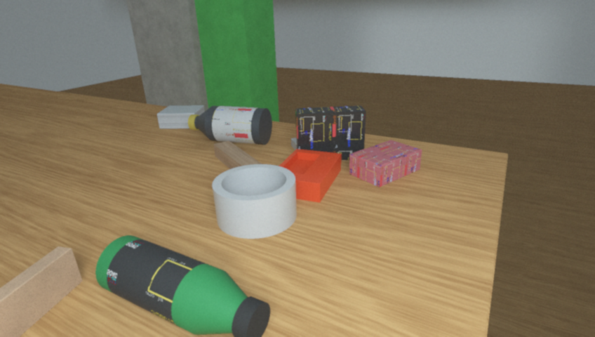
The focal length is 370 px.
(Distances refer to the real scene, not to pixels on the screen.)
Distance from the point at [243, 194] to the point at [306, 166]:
11.6 cm
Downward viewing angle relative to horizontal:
24°
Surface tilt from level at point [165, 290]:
49°
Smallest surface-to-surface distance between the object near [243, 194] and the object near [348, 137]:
12.2 cm
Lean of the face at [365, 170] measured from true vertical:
0°
